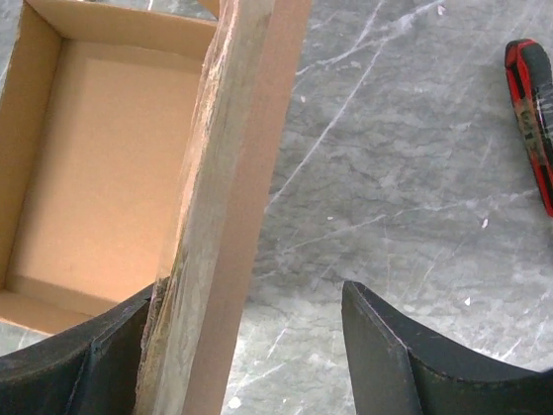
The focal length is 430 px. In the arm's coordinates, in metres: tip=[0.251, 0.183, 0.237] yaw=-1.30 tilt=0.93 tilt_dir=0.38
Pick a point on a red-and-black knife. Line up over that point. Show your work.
Red-and-black knife: pixel (528, 76)
Spot straight below the gripper: (307, 271)
Error right in the picture: about 0.173 m
Error up in the picture: about 0.150 m
Picture right, in the arm's axes = (cos(yaw), sin(yaw)) = (cos(-1.30), sin(-1.30)) = (0.267, -0.964)
Picture up, in the arm's axes = (-sin(yaw), cos(yaw)) = (0.964, 0.267)
Move = error right * picture right + error up * picture up = 0.173 * (0.267, -0.964) + 0.150 * (0.964, 0.267) = (0.191, -0.127) m
Goal = tip + move = (0.251, 0.183) + (0.191, -0.127) = (0.442, 0.056) m
Distance to move = sqrt(0.191^2 + (-0.127)^2) = 0.229 m
Lined up before moving (within 0.02 m)? 0.229 >= 0.02, so no
